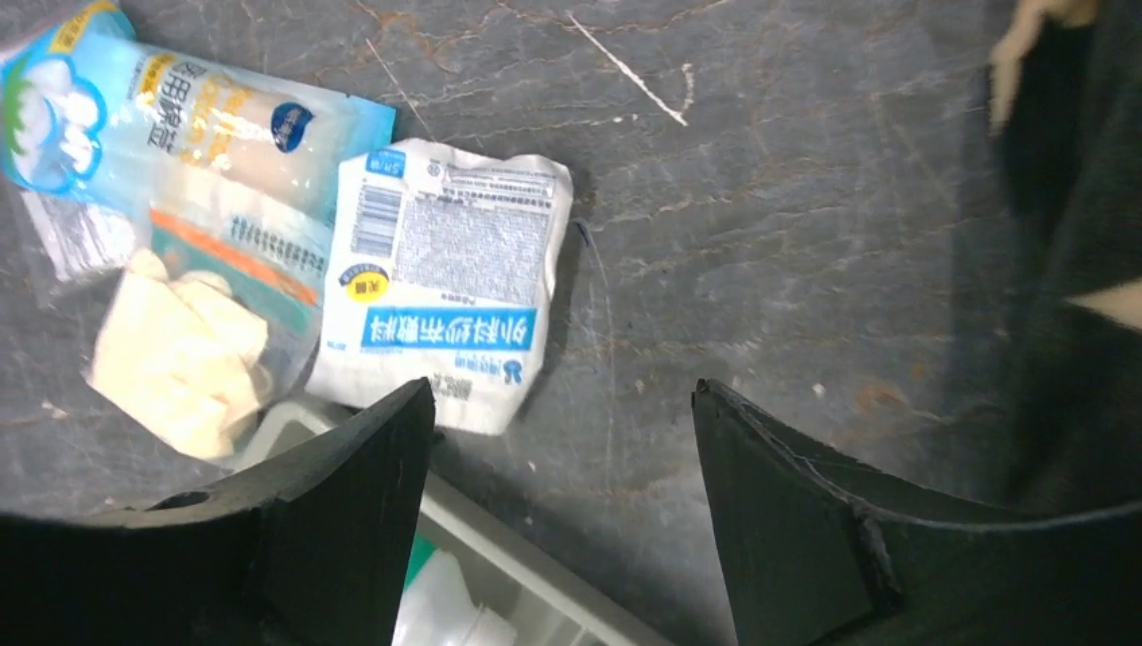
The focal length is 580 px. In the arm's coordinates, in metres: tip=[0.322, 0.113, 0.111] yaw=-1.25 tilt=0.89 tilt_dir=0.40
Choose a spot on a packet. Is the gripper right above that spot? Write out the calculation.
Packet: pixel (450, 229)
Spot straight below the gripper: (589, 365)
Offset right in the picture ≈ -0.054 m
Offset up in the picture ≈ 0.056 m
Picture right, in the arm's axes = (cos(yaw), sin(yaw)) = (cos(-1.25), sin(-1.25)) = (0.315, -0.949)
Picture up, in the arm's axes = (-sin(yaw), cos(yaw)) = (0.949, 0.315)
Move = offset right × picture right + offset up × picture up = -0.054 × (0.315, -0.949) + 0.056 × (0.949, 0.315) = (0.036, 0.069) m
Target = tip + move = (0.322, 0.113) + (0.036, 0.069) = (0.358, 0.182) m
Distance to move = √(0.036² + 0.069²) = 0.078 m
Lined up (within 0.02 m)? 0.078 ≥ 0.02, so no
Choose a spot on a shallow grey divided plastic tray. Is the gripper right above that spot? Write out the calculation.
Shallow grey divided plastic tray: pixel (560, 613)
Spot straight below the gripper: (589, 365)
Offset right in the picture ≈ -0.011 m
Offset up in the picture ≈ -0.100 m
Picture right, in the arm's axes = (cos(yaw), sin(yaw)) = (cos(-1.25), sin(-1.25)) = (0.315, -0.949)
Picture up, in the arm's axes = (-sin(yaw), cos(yaw)) = (0.949, 0.315)
Move = offset right × picture right + offset up × picture up = -0.011 × (0.315, -0.949) + (-0.100) × (0.949, 0.315) = (-0.098, -0.021) m
Target = tip + move = (0.322, 0.113) + (-0.098, -0.021) = (0.224, 0.092) m
Distance to move = √((-0.098)² + (-0.021)²) = 0.100 m
Lined up (within 0.02 m)? 0.100 ≥ 0.02, so no
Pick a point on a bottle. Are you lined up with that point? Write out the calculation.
Bottle: pixel (442, 619)
Spot straight below the gripper: (589, 365)
Offset right in the picture ≈ -0.053 m
Offset up in the picture ≈ -0.094 m
Picture right, in the arm's axes = (cos(yaw), sin(yaw)) = (cos(-1.25), sin(-1.25)) = (0.315, -0.949)
Picture up, in the arm's axes = (-sin(yaw), cos(yaw)) = (0.949, 0.315)
Move = offset right × picture right + offset up × picture up = -0.053 × (0.315, -0.949) + (-0.094) × (0.949, 0.315) = (-0.106, 0.021) m
Target = tip + move = (0.322, 0.113) + (-0.106, 0.021) = (0.216, 0.134) m
Distance to move = √((-0.106)² + 0.021²) = 0.108 m
Lined up (within 0.02 m)? 0.108 ≥ 0.02, so no
